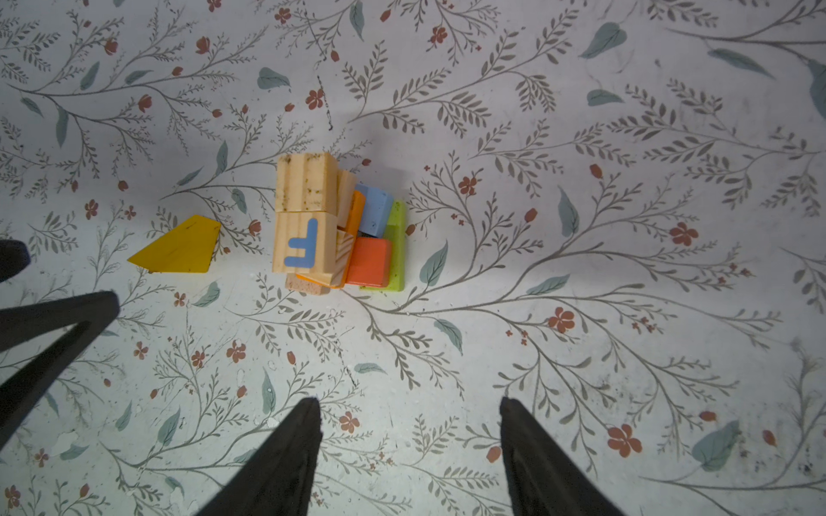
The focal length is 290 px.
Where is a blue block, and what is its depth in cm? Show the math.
Position in the image: (380, 199)
Edge pixels: (363, 232), (376, 188)
Span in the image = sqrt((376 - 363)^2 + (232 - 188)^2) = 46 px
Physical span ≈ 2.9 cm
Depth = focal length * physical span / span in the image = 290 * 2.9 / 46 = 18.3 cm
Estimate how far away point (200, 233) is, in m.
0.238
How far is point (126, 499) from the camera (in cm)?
23.8
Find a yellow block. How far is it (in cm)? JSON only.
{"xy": [182, 250], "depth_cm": 22.9}
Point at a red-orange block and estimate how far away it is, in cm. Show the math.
Position in the image: (368, 273)
Edge pixels: (366, 286), (372, 238)
Span in the image = sqrt((372 - 366)^2 + (286 - 238)^2) = 48 px
Physical span ≈ 2.9 cm
Depth = focal length * physical span / span in the image = 290 * 2.9 / 48 = 17.5 cm
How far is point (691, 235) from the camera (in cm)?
18.2
